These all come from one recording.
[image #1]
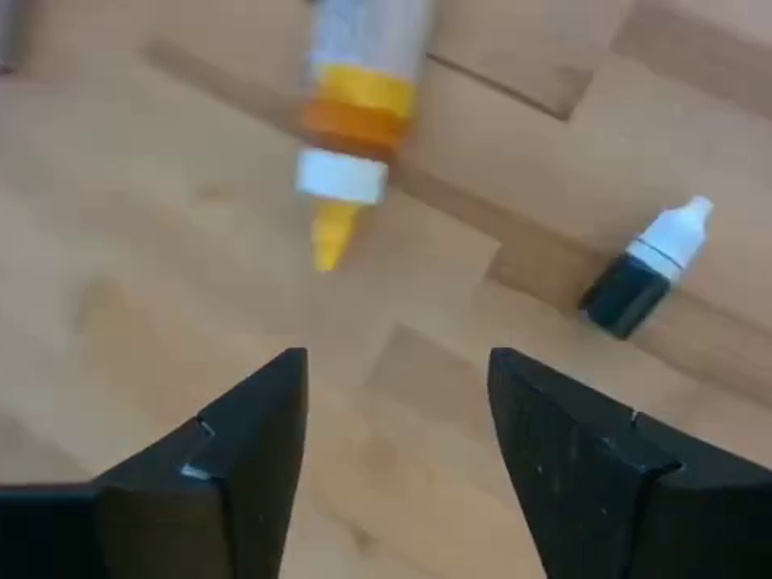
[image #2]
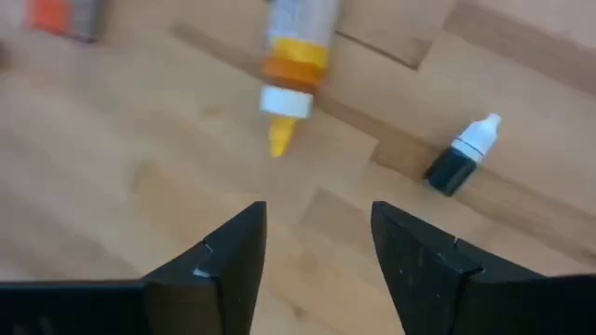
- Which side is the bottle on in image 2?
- right
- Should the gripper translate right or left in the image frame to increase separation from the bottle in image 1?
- left
